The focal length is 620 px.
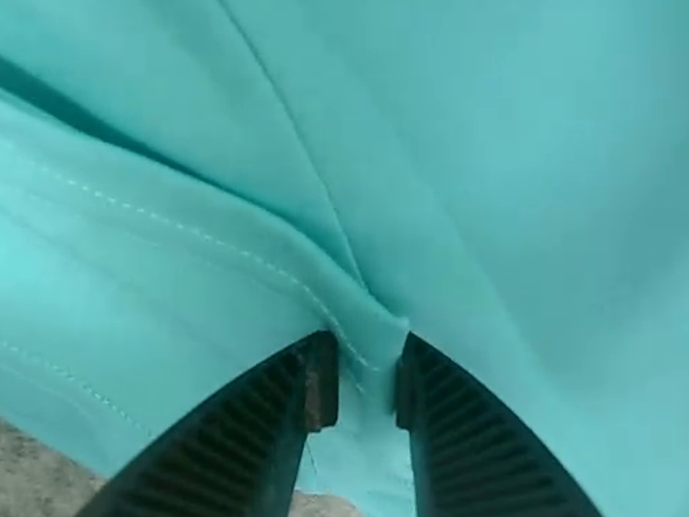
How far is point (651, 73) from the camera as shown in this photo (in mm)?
101

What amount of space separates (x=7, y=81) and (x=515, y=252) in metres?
0.10

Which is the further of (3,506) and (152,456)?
(3,506)

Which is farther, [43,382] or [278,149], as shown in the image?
[43,382]

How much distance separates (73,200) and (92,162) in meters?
0.01

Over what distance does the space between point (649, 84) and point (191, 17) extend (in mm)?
77

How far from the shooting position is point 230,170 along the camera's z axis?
116 millimetres

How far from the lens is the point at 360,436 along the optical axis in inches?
5.89

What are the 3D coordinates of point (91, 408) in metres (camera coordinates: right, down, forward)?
(-0.061, 0.036, 0.153)

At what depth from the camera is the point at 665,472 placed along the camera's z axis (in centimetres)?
14.9

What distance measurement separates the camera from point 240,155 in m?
0.11

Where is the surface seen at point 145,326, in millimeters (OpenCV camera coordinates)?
(-43, 15, 137)

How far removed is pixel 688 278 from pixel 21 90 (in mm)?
130

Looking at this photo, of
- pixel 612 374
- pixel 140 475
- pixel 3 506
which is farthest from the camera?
pixel 3 506

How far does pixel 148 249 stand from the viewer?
0.13m

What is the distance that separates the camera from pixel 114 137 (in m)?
0.11

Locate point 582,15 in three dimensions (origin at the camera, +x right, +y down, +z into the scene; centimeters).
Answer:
(3.8, -3.9, 9.7)

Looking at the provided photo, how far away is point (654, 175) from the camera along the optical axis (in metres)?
0.11

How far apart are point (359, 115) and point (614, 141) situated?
0.150 feet

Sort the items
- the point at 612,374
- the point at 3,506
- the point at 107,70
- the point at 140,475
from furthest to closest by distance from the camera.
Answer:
the point at 3,506 → the point at 612,374 → the point at 107,70 → the point at 140,475

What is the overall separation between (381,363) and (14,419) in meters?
0.10

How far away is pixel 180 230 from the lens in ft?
0.40

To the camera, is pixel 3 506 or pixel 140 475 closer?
pixel 140 475
